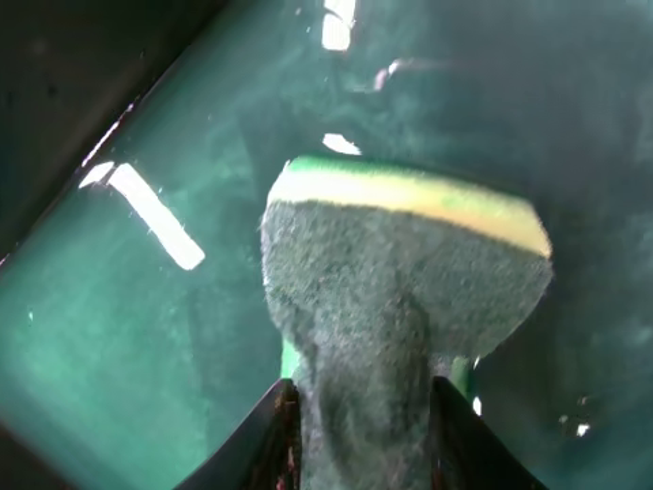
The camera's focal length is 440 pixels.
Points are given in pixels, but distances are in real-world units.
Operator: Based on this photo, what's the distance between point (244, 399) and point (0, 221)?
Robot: About 7.8 cm.
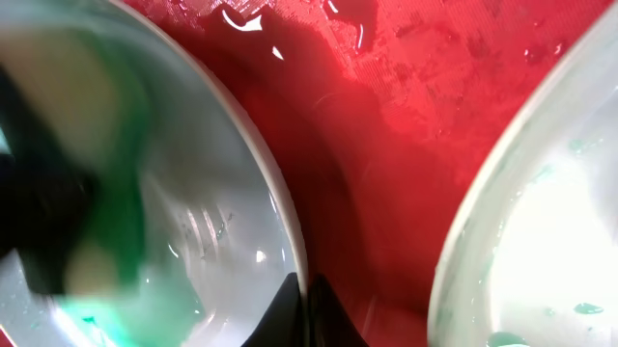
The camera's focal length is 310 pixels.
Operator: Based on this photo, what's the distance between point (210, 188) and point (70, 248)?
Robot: About 6.9 cm.
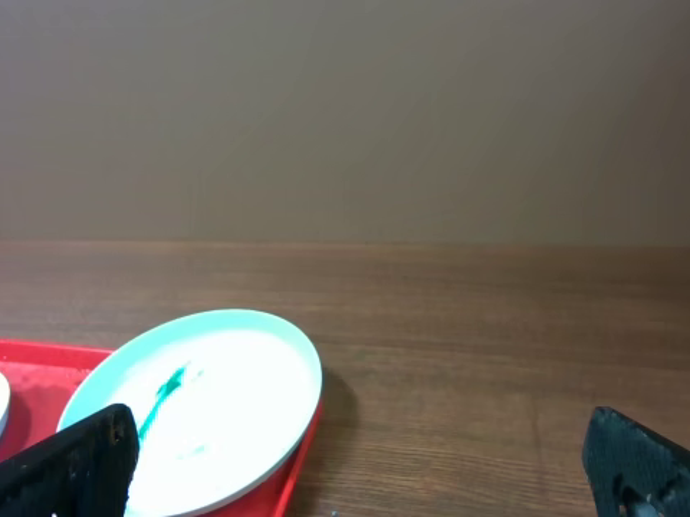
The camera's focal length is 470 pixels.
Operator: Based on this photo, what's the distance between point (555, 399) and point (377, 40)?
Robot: About 40.4 cm.
